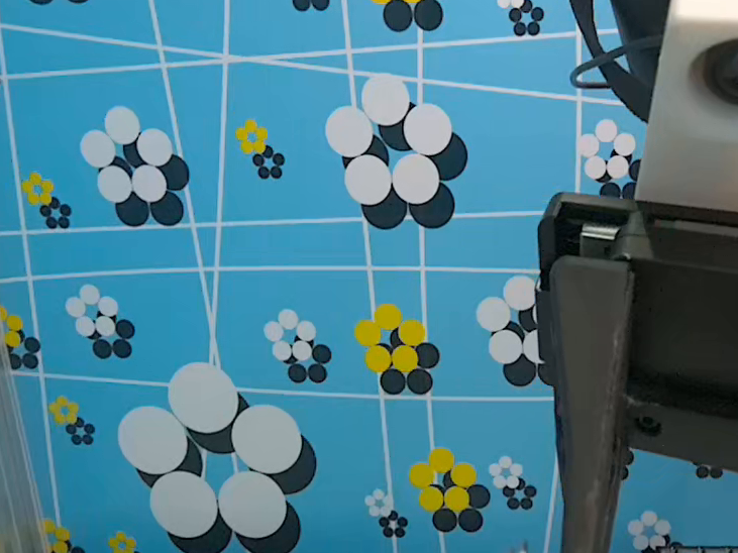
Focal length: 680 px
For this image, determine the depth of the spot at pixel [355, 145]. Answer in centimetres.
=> 68.6
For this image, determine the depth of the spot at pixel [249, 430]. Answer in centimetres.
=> 80.1
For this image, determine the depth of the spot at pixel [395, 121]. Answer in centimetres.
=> 67.4
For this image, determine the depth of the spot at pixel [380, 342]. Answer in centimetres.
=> 73.5
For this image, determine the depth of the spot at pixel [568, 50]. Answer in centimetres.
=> 61.1
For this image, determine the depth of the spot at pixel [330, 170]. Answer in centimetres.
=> 69.9
